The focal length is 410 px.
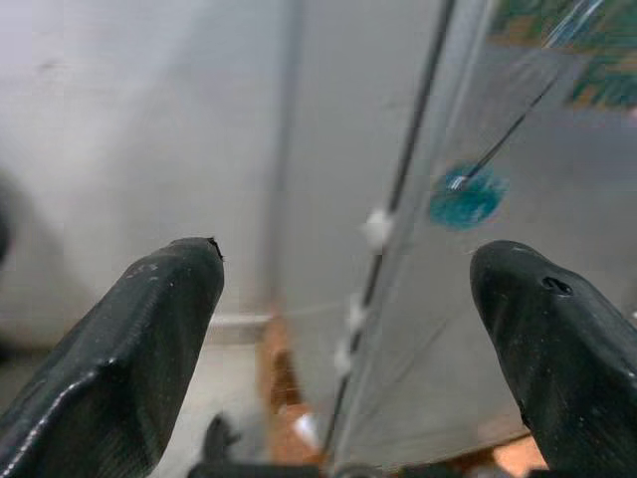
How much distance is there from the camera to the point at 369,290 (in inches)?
16.35

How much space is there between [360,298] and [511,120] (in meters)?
0.233

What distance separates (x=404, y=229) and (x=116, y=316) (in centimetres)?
30.2

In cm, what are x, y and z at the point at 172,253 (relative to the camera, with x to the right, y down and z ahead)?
(-3.1, 0.3, 8.4)

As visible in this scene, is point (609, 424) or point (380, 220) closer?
point (609, 424)

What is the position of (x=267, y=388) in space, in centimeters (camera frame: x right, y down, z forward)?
(-11.8, 32.3, 87.1)

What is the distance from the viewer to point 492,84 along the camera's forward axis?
26.2 cm

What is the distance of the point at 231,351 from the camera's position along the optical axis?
95.1cm

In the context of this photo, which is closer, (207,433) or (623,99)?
(623,99)

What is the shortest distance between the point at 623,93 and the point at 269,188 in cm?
61.5

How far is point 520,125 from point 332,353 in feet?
1.215

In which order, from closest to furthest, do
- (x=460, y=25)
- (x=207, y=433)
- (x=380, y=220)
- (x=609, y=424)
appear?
1. (x=609, y=424)
2. (x=460, y=25)
3. (x=380, y=220)
4. (x=207, y=433)

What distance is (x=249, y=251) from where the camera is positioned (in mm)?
873

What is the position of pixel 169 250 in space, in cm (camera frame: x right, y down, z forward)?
(-3.3, 0.2, 8.7)

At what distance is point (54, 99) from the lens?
0.611 metres

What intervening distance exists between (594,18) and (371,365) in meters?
0.357

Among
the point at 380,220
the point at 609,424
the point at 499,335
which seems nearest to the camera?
the point at 609,424

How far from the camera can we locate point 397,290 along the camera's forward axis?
37.3cm

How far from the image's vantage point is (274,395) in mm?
823

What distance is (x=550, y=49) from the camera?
259 mm

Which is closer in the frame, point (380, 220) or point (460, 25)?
point (460, 25)

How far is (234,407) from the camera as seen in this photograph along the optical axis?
2.794 ft

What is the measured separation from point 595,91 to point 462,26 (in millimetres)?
113
